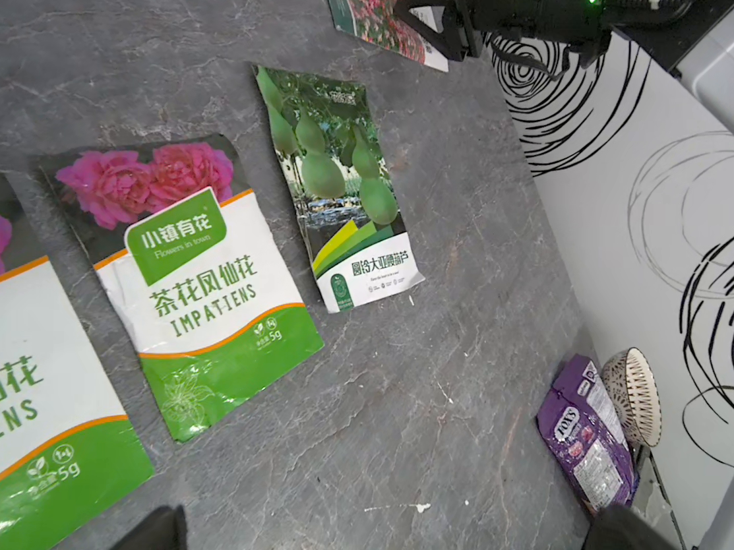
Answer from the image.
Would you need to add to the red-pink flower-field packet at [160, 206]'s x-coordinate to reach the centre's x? yes
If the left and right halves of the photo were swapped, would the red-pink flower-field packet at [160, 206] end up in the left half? no
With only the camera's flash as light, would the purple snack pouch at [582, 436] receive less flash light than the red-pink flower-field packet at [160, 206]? yes
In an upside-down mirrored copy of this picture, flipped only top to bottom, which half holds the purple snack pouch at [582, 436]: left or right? right
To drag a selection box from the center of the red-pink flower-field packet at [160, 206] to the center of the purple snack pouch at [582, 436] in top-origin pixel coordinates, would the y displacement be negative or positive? positive
